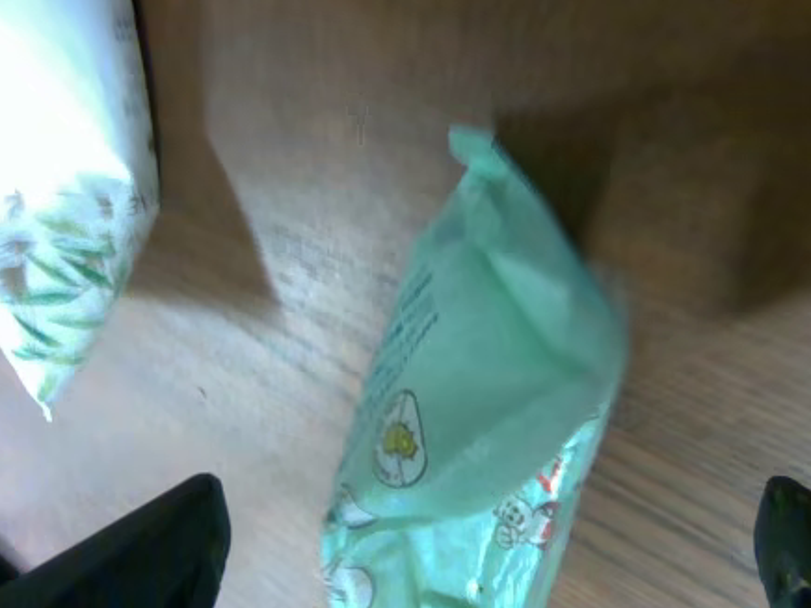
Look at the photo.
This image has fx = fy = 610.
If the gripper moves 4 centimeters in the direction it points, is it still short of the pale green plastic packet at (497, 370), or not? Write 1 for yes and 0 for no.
0
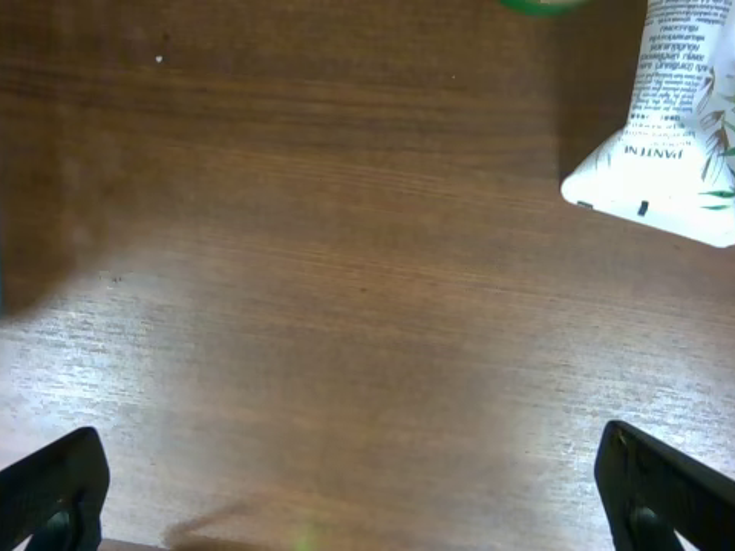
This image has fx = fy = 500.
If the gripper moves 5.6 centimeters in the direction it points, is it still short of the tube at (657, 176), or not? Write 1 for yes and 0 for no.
1
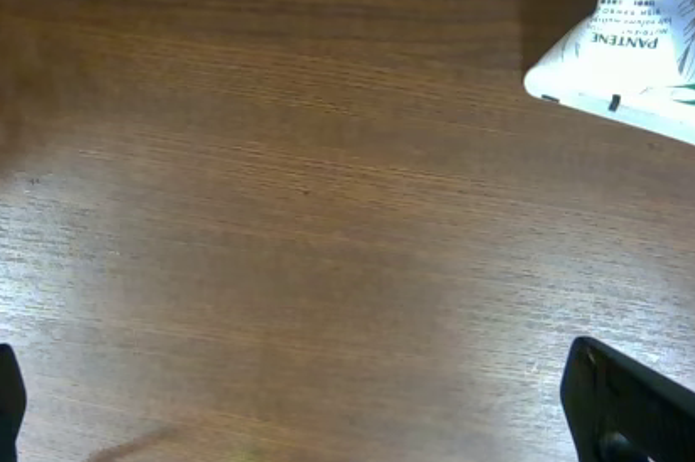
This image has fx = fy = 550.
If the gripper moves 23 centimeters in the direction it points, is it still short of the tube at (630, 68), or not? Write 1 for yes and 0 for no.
0
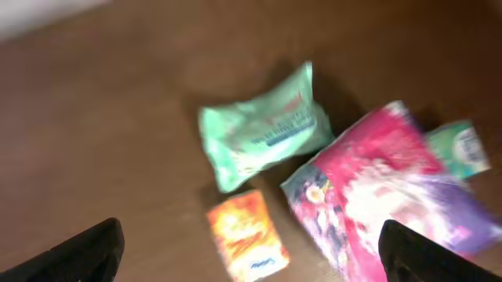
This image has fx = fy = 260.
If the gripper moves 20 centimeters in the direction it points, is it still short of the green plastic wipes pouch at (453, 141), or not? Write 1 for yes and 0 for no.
0
